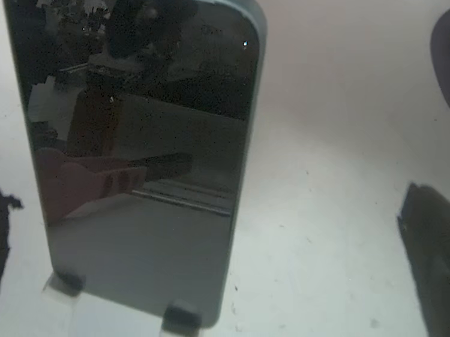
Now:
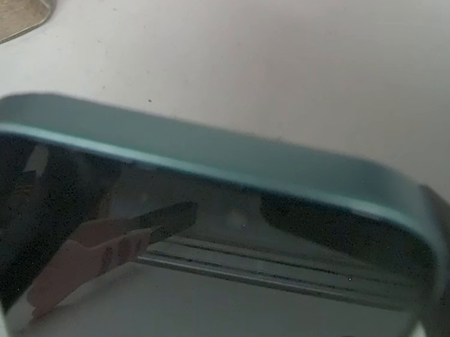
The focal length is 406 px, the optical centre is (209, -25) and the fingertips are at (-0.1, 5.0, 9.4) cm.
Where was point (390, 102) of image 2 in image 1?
[340, 42]
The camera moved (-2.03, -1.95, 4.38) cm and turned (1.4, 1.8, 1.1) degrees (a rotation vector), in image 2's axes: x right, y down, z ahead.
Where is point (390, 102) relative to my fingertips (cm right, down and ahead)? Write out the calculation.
Same point in image 1: (340, 42)
Lens distortion: small
Without the rotation = (340, 42) rotated by (-1.4, -1.8, -1.1) degrees = (328, 49)
Shift in x = 328 − 390 = -62 px
Pixels from centre = 328 − 209 = 119 px
Depth = (focal length × move right − pixels from centre × move ahead) ÷ shift = (406 × (-2.03) − 119 × 4.38) ÷ (-62) = (-824.18 − 521.22) ÷ (-62) = -1345.4 ÷ (-62) = 21.7 cm
Right of the camera ≈ 9.7 cm
Down from the camera ≈ 6.3 cm
From the fingertips = (right, down, depth) − fingertips = (9.7, 6.3, 21.7) − (-0.1, 5.0, 9.4) = (9.8, 1.3, 12.3) cm
Between the fingers? no
